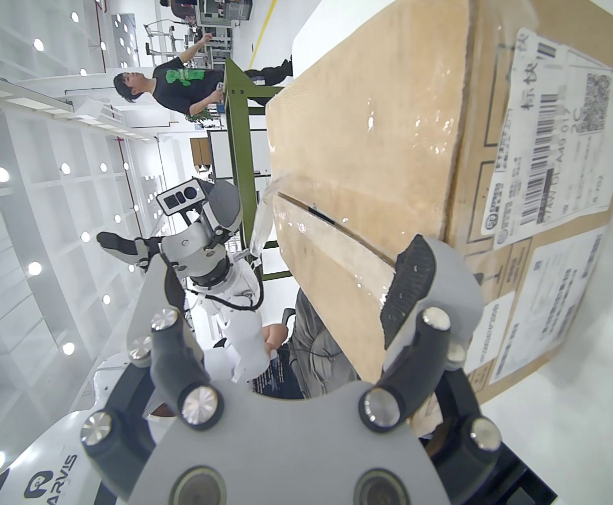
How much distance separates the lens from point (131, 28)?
4343 mm

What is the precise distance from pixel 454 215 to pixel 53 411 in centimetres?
599.4

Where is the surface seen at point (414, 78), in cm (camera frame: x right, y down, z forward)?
(4.2, -6.8, 8.8)

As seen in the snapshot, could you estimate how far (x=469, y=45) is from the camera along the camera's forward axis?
6.7 centimetres

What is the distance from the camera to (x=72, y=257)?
13.989 ft

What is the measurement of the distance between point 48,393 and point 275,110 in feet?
19.136

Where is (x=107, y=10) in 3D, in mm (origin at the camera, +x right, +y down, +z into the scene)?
(-4178, -5073, 4090)

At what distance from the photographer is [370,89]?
0.114 meters

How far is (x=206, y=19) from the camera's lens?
3.263 metres

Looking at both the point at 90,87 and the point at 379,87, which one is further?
the point at 90,87

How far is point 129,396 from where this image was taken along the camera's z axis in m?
0.066

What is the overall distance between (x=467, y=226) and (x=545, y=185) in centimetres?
4.9

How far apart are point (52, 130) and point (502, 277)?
6.668 m

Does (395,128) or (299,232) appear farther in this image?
(299,232)

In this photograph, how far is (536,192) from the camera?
100 mm

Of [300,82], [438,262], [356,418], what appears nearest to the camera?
[356,418]

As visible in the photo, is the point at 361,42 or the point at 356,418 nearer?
the point at 356,418

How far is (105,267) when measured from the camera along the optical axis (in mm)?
5034

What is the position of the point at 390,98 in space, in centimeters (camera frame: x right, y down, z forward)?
(3.7, -6.9, 10.3)

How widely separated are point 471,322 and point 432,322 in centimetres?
1.7

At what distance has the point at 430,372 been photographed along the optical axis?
0.064m

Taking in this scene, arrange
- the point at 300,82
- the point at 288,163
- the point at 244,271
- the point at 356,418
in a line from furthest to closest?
the point at 244,271 → the point at 288,163 → the point at 300,82 → the point at 356,418

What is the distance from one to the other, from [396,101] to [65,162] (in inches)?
258.76
